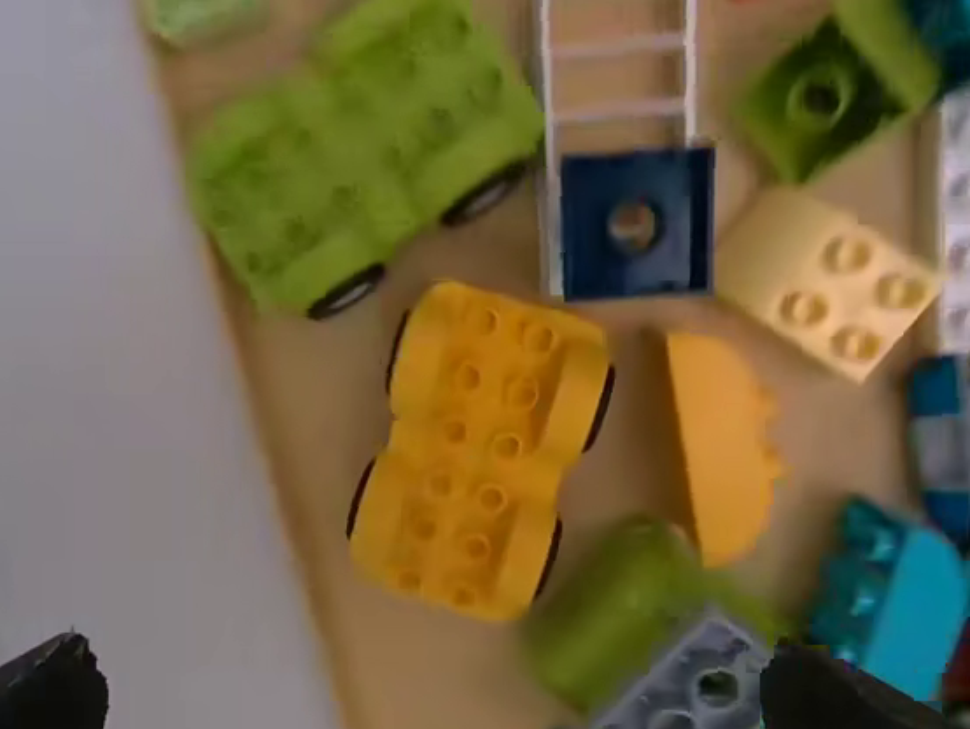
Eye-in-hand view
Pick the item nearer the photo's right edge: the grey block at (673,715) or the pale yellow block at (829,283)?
the pale yellow block
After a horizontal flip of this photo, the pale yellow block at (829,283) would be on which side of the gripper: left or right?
left
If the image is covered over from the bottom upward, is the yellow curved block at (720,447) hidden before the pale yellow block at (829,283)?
yes
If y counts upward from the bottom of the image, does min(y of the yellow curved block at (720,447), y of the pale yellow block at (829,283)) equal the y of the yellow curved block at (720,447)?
yes
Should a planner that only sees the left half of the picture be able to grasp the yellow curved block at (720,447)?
no
